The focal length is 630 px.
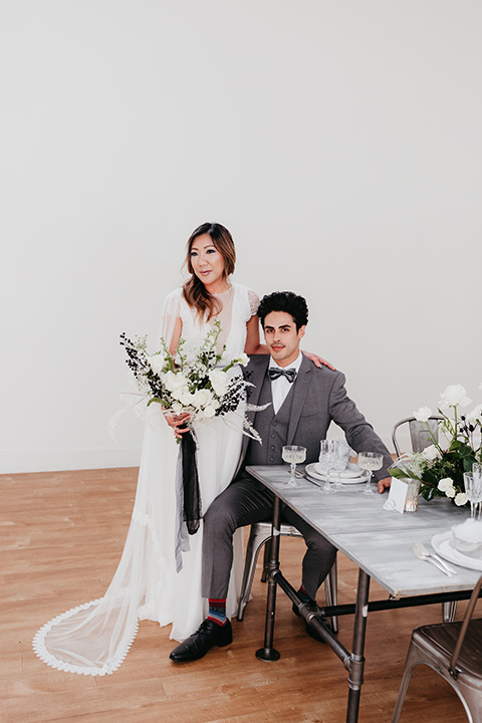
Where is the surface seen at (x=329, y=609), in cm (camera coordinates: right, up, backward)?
(32, -90, -228)

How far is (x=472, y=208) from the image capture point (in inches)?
249

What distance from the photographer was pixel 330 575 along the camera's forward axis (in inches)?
104

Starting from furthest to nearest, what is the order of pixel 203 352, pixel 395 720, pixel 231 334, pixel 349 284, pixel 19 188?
1. pixel 349 284
2. pixel 19 188
3. pixel 231 334
4. pixel 203 352
5. pixel 395 720

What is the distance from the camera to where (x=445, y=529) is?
2010mm

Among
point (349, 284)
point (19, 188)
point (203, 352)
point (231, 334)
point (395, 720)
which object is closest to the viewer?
point (395, 720)

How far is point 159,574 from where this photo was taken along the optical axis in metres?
2.68

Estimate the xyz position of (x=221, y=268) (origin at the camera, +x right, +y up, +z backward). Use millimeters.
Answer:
(-92, 438, -2967)

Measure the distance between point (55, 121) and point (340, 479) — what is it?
3975 mm

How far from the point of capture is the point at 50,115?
499 centimetres

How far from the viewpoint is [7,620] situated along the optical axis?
8.86 ft

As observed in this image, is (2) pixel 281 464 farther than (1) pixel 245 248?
No

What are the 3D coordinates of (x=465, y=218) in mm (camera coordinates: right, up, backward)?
(2245, 1431, -6293)

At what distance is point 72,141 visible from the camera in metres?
5.05

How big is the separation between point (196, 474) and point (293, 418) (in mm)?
512

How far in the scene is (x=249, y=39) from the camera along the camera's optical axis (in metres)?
5.43

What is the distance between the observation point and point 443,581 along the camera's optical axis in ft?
5.35

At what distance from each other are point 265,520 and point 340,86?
451cm

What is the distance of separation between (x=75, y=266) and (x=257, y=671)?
3.66m

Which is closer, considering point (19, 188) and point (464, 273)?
point (19, 188)

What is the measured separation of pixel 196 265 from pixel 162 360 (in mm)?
766

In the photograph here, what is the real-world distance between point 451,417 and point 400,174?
8.05ft

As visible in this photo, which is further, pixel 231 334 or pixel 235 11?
pixel 235 11
